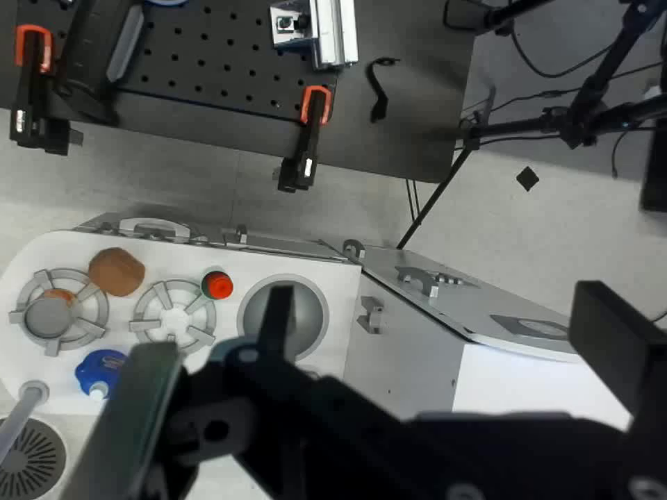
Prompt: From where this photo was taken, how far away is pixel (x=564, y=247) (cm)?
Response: 154.5 centimetres

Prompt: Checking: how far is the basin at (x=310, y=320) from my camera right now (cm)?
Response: 91.1 centimetres

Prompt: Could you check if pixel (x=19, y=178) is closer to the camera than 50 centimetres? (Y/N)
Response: N

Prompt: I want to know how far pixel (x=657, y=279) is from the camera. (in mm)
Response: 1646 millimetres

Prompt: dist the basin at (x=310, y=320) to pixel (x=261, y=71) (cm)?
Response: 42.6 centimetres

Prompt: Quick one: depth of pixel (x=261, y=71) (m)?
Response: 0.733 metres

